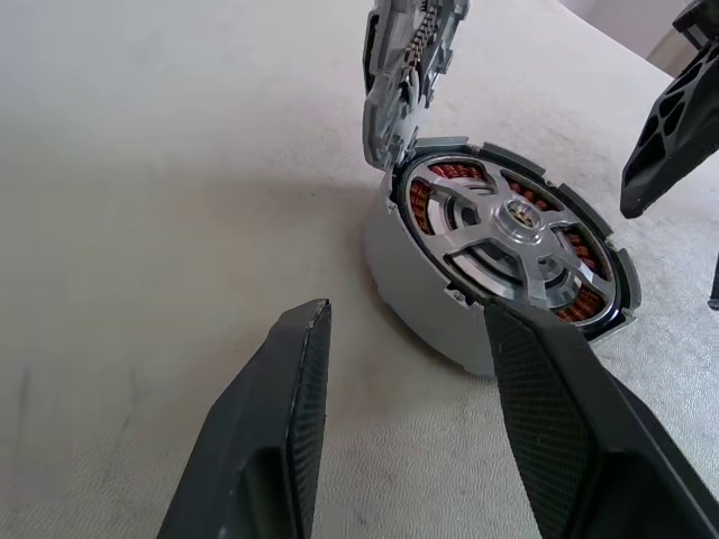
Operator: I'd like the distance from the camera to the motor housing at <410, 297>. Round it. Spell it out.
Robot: five inches
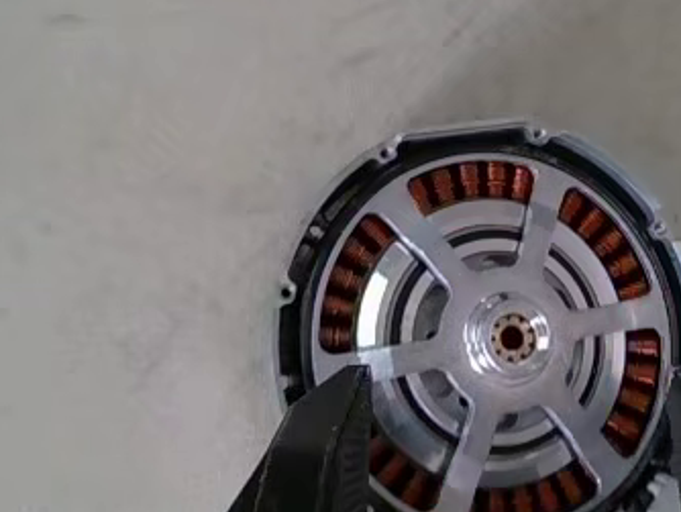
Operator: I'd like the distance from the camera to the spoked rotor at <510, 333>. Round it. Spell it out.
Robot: six inches
